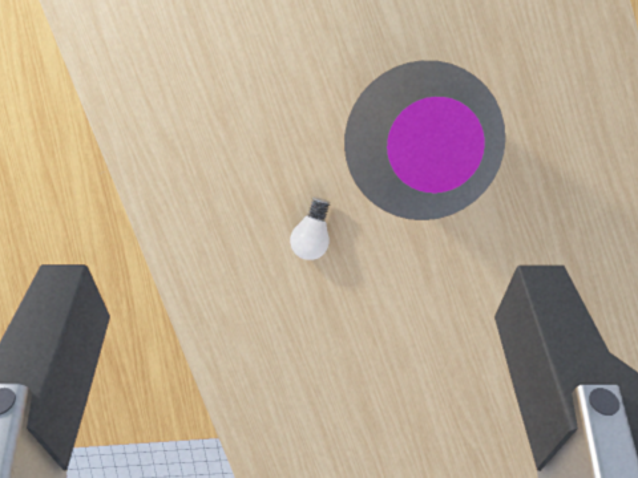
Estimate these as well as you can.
Comparing how far the bulb at (311, 231) and the bottle at (424, 140) are from the camera, the nearer is the bottle.
Judging by eye, the spot at (55, 227) is 17.2 in from the camera.
The straight-line distance between the bottle at (424, 140) and the bulb at (311, 231) is 8.4 in.
From the spot at (110, 229) to the spot at (359, 238) it is 7.5 in.
The spot at (110, 229) lies at roughly 17.0 in from the camera.
The Euclidean distance from the spot at (347, 248) to the spot at (620, 194) measures 7.3 in.
